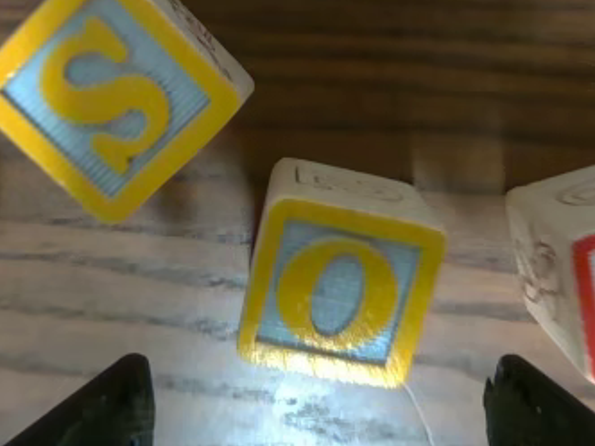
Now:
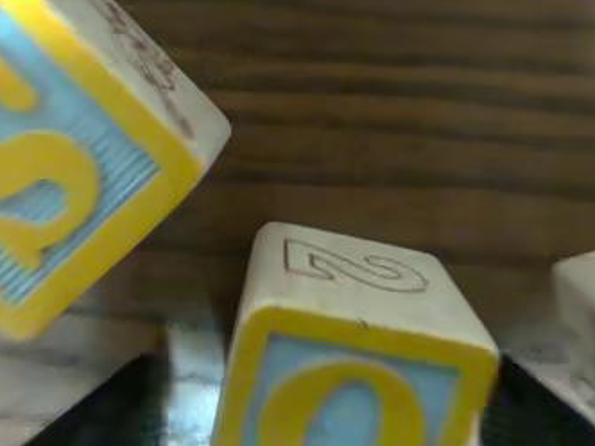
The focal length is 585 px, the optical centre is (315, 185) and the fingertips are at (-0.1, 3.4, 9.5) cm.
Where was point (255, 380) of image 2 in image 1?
[276, 254]
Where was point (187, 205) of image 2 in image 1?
[226, 135]
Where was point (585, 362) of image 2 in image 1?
[527, 265]
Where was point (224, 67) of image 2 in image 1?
[249, 39]
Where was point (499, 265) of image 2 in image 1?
[463, 195]
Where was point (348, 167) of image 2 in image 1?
[344, 117]
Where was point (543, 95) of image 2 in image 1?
[496, 60]
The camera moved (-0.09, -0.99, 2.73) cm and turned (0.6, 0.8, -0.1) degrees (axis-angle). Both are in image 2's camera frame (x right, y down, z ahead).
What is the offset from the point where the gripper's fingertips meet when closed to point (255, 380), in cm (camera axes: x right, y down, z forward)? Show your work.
In image 1: (276, 254)
Lens distortion: small
Without the rotation = (276, 254) rotated by (-0.6, -0.8, 0.1) degrees = (268, 260)
Parallax in y = 260 − 380 = -120 px
Pixels from centre = 260 − 185 = 75 px
Depth = (focal length × move down − pixels from centre × move ahead) / parallax = (585 × (-0.99) − 75 × 2.73) / (-120) = (-579.15 − 204.75) / (-120) = -783.9 / (-120) = 6.5 cm
Right of the camera = (x − centre x) × depth / focal length = (255 − 315) × 6.5 / 585 = -0.7 cm
Down from the camera = (y − centre y) × depth / focal length = (380 − 185) × 6.5 / 585 = 2.2 cm
From the fingertips = (right, down, depth) − fingertips = (-0.7, 2.2, 6.5) − (-0.1, 3.4, 9.5) = (-0.6, -1.2, -3.0) cm
Would the fingertips close on that exact spot? no
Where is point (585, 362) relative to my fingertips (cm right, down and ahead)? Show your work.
In image 1: (527, 265)
Lens distortion: small
Without the rotation = (527, 265) rotated by (-0.6, -0.8, 0.1) degrees = (518, 271)
Parallax in y = 271 − 362 = -91 px
Pixels from centre = 271 − 185 = 86 px
Depth = (focal length × move down − pixels from centre × move ahead) / parallax = (585 × (-0.99) − 86 × 2.73) / (-91) = (-579.15 − 234.78) / (-91) = -813.93 / (-91) = 8.9 cm
Right of the camera = (x − centre x) × depth / focal length = (585 − 315) × 8.9 / 585 = 4.1 cm
Down from the camera = (y − centre y) × depth / focal length = (362 − 185) × 8.9 / 585 = 2.7 cm
From the fingertips = (right, down, depth) − fingertips = (4.1, 2.7, 8.9) − (-0.1, 3.4, 9.5) = (4.2, -0.7, -0.6) cm
Would the fingertips close on that exact spot? maybe
